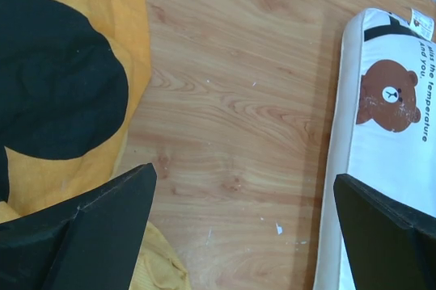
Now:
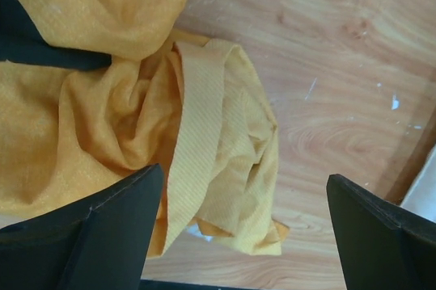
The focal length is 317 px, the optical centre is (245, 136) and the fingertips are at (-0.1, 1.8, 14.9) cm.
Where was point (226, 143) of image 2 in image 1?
out of view
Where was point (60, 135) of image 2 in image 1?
out of view
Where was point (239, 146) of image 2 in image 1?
out of view
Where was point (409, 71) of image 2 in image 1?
[282, 203]
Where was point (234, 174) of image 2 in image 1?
out of view
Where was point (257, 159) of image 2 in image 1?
out of view
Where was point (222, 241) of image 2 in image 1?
out of view
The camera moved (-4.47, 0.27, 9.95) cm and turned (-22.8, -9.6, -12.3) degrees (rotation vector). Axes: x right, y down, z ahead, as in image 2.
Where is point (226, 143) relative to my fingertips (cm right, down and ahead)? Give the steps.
Same point in image 1: out of view, so can't triangulate
Depth ≈ 20.7 cm
Right of the camera = (x - centre x) · depth / focal length = (226 - 245) · 20.7 / 317 = -1.2 cm
Down from the camera = (y - centre y) · depth / focal length = (143 - 136) · 20.7 / 317 = 0.5 cm
From the fingertips = (right, down, depth) - fingertips = (-1.2, 0.5, 20.7) - (-0.1, 1.8, 14.9) = (-1.1, -1.3, 5.8) cm
Between the fingers? no
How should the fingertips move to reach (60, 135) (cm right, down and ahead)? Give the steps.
Same point in image 1: out of view, so can't triangulate
Depth ≈ 16.1 cm
Right of the camera = (x - centre x) · depth / focal length = (60 - 245) · 16.1 / 317 = -9.4 cm
Down from the camera = (y - centre y) · depth / focal length = (135 - 136) · 16.1 / 317 = -0.1 cm
From the fingertips = (right, down, depth) - fingertips = (-9.4, -0.1, 16.1) - (-0.1, 1.8, 14.9) = (-9.3, -1.9, 1.2) cm
Between the fingers? no
